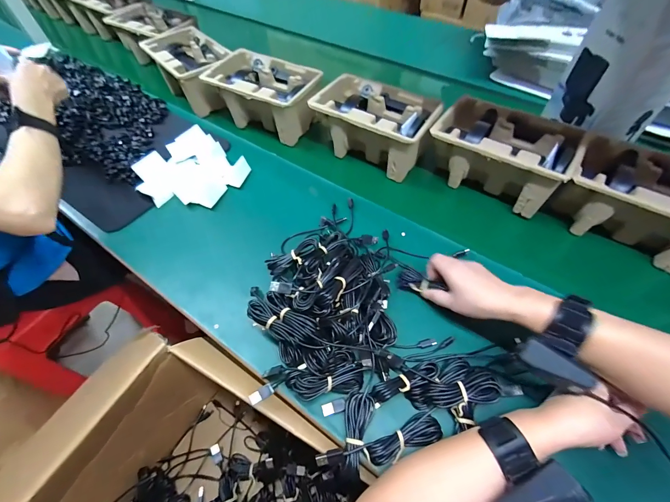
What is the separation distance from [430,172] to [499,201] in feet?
0.500

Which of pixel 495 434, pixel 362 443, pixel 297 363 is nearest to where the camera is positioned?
pixel 495 434

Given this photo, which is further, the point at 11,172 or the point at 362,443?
the point at 11,172

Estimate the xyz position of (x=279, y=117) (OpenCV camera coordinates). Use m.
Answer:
(-0.115, -0.276, 0.633)

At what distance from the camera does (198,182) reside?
0.592 meters

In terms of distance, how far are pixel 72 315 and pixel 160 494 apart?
1.713ft

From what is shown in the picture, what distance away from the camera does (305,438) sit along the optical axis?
380 millimetres

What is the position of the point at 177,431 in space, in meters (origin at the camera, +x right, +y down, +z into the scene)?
(-0.304, 0.348, 0.592)

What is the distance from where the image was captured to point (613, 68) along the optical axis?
1.651ft

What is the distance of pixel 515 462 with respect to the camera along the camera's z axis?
0.948 feet

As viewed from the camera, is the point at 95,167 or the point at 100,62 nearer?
the point at 95,167

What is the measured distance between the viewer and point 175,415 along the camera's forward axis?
0.599 meters

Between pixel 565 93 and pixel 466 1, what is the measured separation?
1.508 metres

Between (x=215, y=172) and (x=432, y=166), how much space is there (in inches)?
17.50

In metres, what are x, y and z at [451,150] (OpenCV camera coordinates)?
(0.209, -0.180, 0.550)

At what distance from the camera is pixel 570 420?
311mm

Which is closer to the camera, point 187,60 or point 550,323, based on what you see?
point 550,323

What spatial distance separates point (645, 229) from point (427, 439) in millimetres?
486

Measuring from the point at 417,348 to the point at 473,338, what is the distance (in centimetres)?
8.3

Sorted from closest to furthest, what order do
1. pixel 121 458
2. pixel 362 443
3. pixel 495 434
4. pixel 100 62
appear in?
pixel 495 434 < pixel 362 443 < pixel 121 458 < pixel 100 62

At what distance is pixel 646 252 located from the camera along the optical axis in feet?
1.693

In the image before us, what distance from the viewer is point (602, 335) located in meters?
0.312

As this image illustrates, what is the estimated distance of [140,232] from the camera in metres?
0.542
